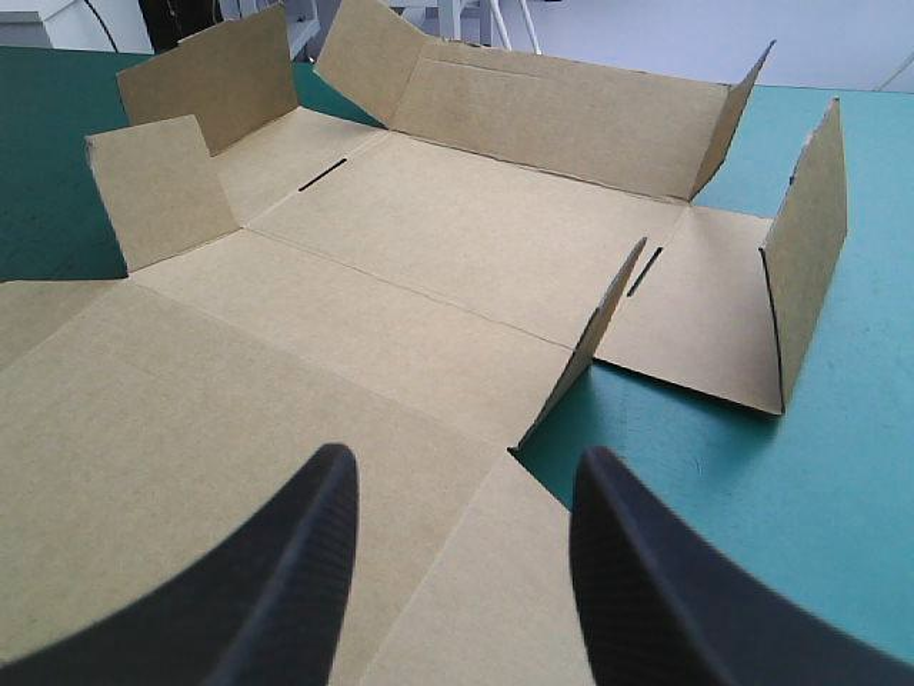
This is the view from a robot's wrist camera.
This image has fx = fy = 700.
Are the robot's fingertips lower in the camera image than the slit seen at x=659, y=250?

yes

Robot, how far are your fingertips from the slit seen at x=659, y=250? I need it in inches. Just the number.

15.6

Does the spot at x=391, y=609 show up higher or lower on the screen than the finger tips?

lower

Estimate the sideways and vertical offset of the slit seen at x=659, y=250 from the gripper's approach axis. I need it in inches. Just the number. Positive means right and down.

(5.4, 2.4)

